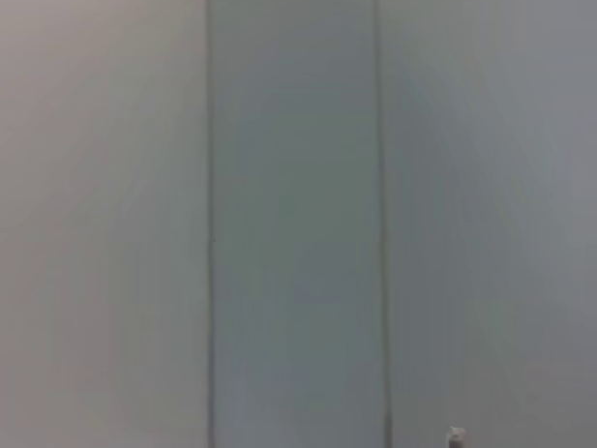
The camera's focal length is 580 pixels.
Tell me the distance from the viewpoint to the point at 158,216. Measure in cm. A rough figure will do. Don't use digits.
Eighty-six centimetres.
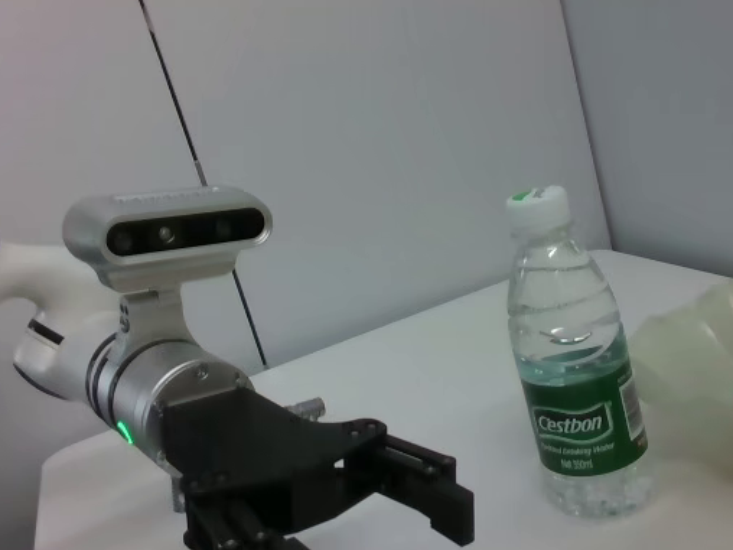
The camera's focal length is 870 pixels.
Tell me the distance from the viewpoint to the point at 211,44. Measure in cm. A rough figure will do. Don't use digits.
Eighty-two centimetres.
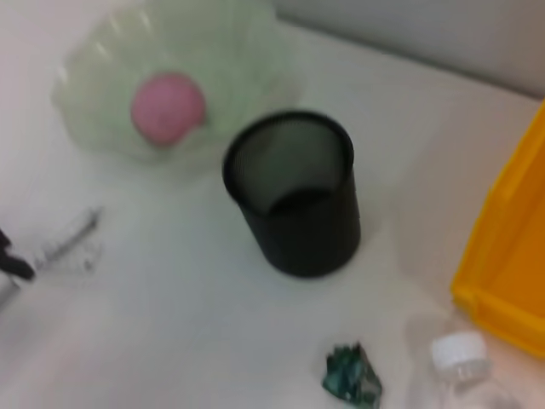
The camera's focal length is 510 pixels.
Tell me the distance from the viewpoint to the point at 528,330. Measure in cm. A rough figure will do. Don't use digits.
Twenty-nine centimetres.
